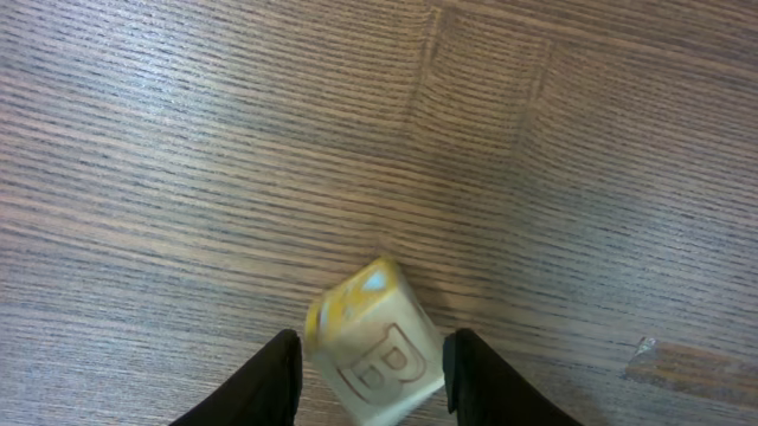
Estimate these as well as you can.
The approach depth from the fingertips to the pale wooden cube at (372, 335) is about 0.009 meters.
